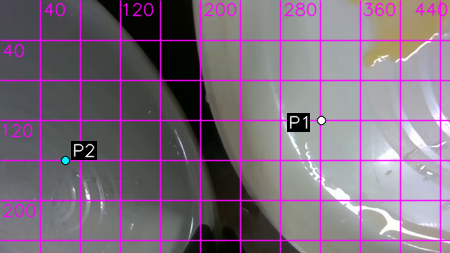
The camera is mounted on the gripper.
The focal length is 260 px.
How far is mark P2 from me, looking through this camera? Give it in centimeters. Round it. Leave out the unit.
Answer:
11
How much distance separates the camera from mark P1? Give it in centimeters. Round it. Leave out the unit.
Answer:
8
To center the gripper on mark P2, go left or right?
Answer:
left
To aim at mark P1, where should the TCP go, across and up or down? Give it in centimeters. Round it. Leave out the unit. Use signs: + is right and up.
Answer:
[3, 5]
